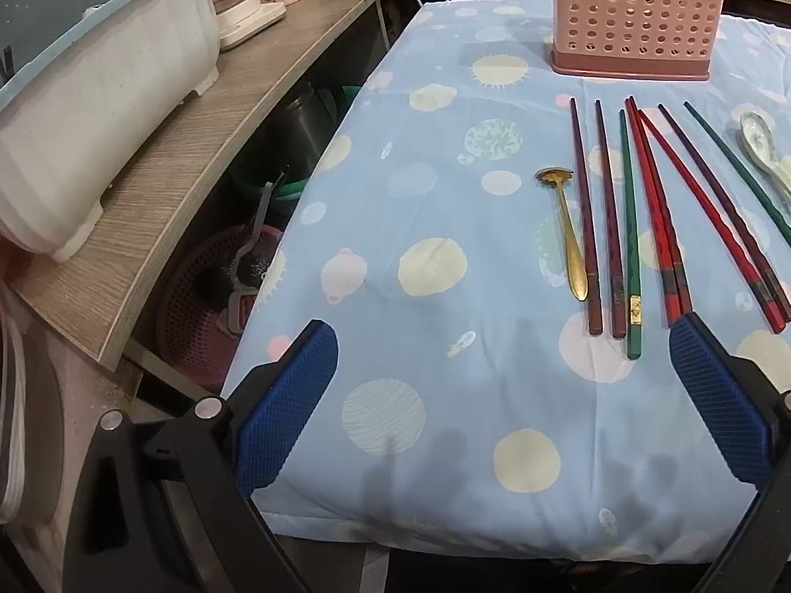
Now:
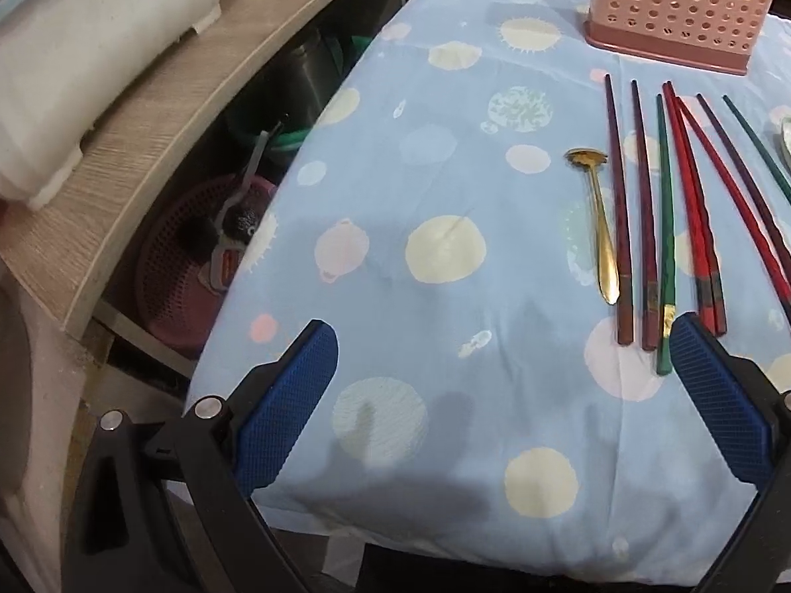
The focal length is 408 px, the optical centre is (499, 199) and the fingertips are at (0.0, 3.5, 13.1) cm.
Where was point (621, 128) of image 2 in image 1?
[586, 145]
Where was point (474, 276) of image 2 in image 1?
[458, 287]
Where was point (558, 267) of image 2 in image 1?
[532, 273]
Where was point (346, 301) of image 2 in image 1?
[349, 316]
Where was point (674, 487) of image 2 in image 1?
[654, 459]
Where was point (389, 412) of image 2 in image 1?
[389, 409]
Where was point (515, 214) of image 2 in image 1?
[491, 231]
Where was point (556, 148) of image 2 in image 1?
[526, 170]
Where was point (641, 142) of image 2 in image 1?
[605, 155]
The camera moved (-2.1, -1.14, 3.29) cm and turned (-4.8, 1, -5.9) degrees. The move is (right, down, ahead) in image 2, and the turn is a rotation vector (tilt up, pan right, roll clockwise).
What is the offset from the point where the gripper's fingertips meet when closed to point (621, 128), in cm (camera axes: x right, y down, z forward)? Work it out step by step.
Same point in image 1: (586, 145)
Lens distortion: too large to triangulate
Depth ≈ 29.9 cm
Right of the camera ≈ 9.3 cm
Down from the camera ≈ -5.4 cm
From the fingertips = (right, down, depth) − fingertips = (9.3, -5.4, 29.9) − (0.0, 3.5, 13.1) = (9.3, -8.9, 16.8) cm
Between the fingers? no
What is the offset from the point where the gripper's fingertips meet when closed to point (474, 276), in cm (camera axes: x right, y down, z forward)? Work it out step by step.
Same point in image 1: (458, 287)
Lens distortion: small
With the camera's turn undone = (458, 287) rotated by (4.8, -1, 5.9) degrees = (444, 247)
Disparity in x = 444 − 474 = -30 px
Pixels from centre = 444 − 499 = -55 px
Depth = (focal length × move right − pixels from centre × move ahead) ÷ disparity = (408 × (-2.1) − (-55) × 3.29) ÷ (-30) = (-856.8 − (-180.95)) ÷ (-30) = -675.85 ÷ (-30) = 22.5 cm
Right of the camera = (x − centre x) × depth ÷ focal length = (474 − 499) × 22.5 ÷ 408 = -1.4 cm
Down from the camera = (y − centre y) × depth ÷ focal length = (276 − 199) × 22.5 ÷ 408 = 4.2 cm
From the fingertips = (right, down, depth) − fingertips = (-1.4, 4.2, 22.5) − (0.0, 3.5, 13.1) = (-1.4, 0.7, 9.4) cm
Between the fingers? no
